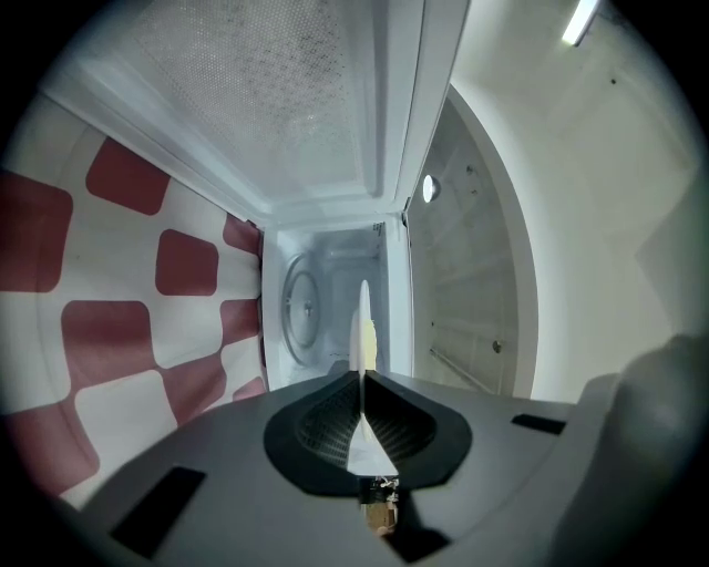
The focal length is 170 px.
the spot at [374, 276] camera range (mm)	489
farther of the spot at [295, 337] and the spot at [394, 155]	spot at [295, 337]
depth of the spot at [476, 334] (mm)	2999
camera-nearest of the spot at [211, 318] and the spot at [479, 198]	spot at [211, 318]
the spot at [345, 209] camera distance (mm)	217
3D dist the spot at [345, 209] to the spot at [479, 198] (mm)	3730
3D dist the spot at [211, 318] to the spot at [295, 337] (mm)	150
